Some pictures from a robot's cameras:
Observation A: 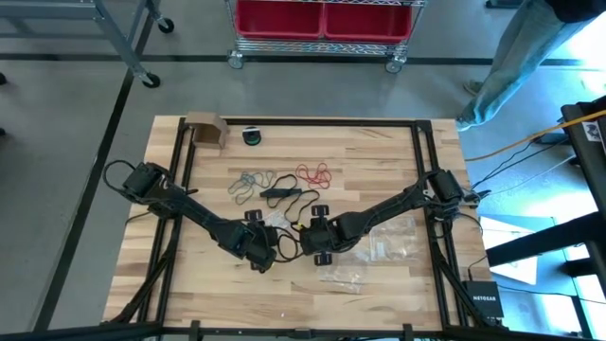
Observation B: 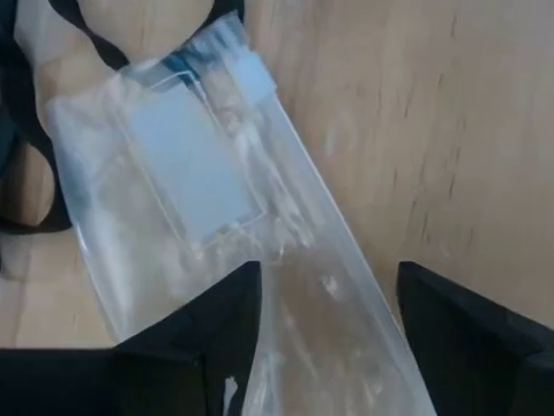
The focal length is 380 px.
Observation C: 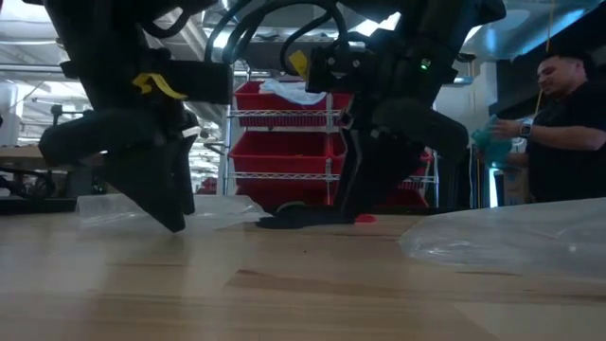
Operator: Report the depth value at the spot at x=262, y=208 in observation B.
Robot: 12.4 cm
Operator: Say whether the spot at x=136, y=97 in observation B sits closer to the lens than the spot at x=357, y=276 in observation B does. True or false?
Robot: False
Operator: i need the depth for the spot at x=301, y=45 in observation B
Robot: 12.3 cm
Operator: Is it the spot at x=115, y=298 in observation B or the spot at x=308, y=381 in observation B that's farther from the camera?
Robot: The spot at x=115, y=298 in observation B
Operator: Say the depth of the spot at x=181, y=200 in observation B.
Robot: 13.4 cm
